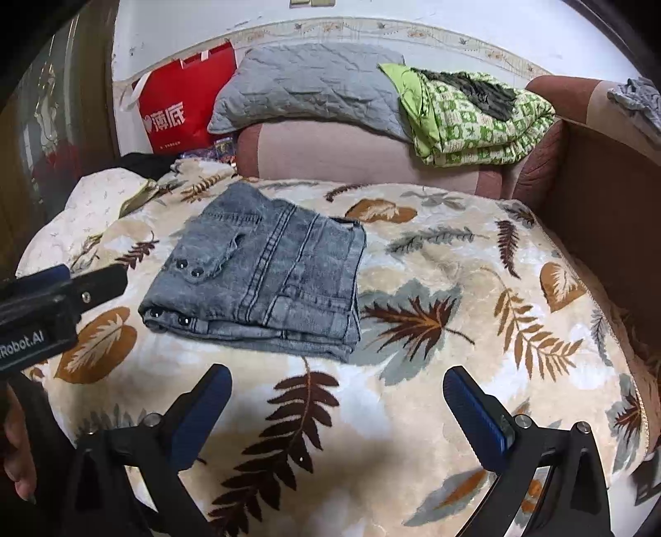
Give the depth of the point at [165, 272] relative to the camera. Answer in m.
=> 0.228
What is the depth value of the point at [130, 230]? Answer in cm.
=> 34.2
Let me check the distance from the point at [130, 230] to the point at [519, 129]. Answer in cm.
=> 90.4
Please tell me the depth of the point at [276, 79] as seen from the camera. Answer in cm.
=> 50.2
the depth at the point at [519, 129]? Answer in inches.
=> 16.6
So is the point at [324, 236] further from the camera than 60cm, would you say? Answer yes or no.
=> No
